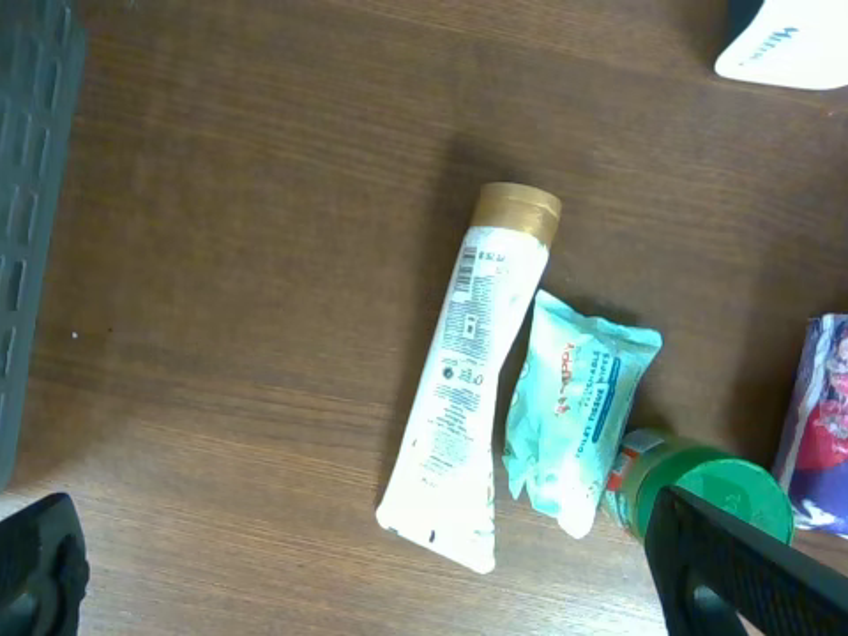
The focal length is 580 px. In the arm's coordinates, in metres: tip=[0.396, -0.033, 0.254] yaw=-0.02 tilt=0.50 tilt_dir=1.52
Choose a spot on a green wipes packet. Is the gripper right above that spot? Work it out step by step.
Green wipes packet: at (592, 354)
Where the gripper would land: (361, 391)
Offset right in the picture ~ 0.130 m
Offset up in the picture ~ 0.024 m
Picture right, in the arm's axes = (cos(yaw), sin(yaw)) = (cos(-0.02), sin(-0.02)) = (1.000, -0.020)
Picture up, in the arm's axes = (-sin(yaw), cos(yaw)) = (0.020, 1.000)
Move = offset right * picture right + offset up * picture up = 0.130 * (1.000, -0.020) + 0.024 * (0.020, 1.000) = (0.130, 0.021) m
Target = tip + move = (0.396, -0.033) + (0.130, 0.021) = (0.526, -0.012) m
Length of the move = sqrt(0.130**2 + 0.021**2) = 0.132 m
Lined up (within 0.02 m)? 0.132 >= 0.02, so no
